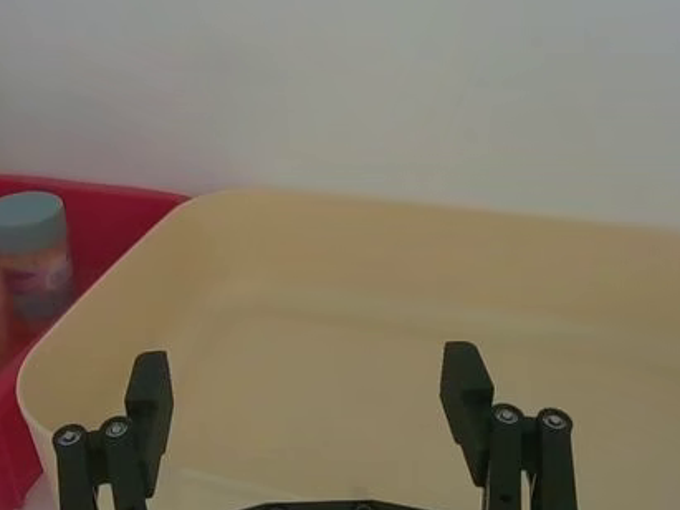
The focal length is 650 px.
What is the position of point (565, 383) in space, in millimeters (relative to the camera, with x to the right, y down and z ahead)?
(121, 69, 371)

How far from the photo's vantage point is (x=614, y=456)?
1.084ft

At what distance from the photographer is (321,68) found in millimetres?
399

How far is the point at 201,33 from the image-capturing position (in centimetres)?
40.1

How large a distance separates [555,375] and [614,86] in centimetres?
16.4

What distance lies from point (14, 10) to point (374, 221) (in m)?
0.28

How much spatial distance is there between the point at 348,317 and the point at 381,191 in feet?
0.28

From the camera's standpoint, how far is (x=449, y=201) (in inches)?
16.72

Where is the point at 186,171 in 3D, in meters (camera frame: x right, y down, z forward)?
(-0.108, -0.059, 0.448)

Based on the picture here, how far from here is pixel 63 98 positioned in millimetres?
438

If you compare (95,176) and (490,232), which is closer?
(490,232)

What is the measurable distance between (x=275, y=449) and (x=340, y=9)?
0.823 feet

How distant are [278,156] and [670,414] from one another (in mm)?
267

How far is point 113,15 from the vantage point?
0.40 m

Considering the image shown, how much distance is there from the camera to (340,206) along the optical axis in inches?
16.34

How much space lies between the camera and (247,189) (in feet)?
1.42

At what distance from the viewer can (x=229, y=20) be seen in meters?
0.39

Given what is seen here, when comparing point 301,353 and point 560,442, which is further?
point 301,353

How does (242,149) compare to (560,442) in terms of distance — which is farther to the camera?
(242,149)

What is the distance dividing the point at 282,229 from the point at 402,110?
11.1 cm

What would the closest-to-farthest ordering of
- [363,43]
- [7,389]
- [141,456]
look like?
[141,456]
[7,389]
[363,43]

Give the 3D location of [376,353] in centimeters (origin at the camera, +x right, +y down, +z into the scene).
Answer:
(2.1, 5.9, 39.8)

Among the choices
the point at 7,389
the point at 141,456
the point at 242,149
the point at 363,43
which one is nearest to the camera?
the point at 141,456
